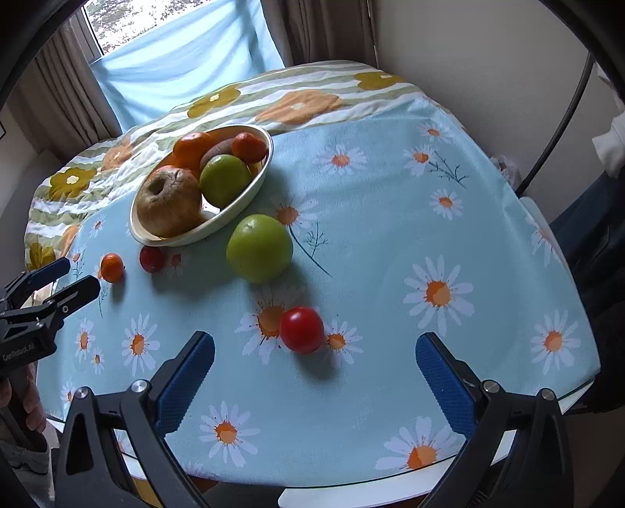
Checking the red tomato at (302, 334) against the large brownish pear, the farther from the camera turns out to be the large brownish pear.
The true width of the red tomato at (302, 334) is 30 mm.
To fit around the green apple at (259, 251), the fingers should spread 47 mm.
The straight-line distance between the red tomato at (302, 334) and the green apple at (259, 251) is 64 mm.
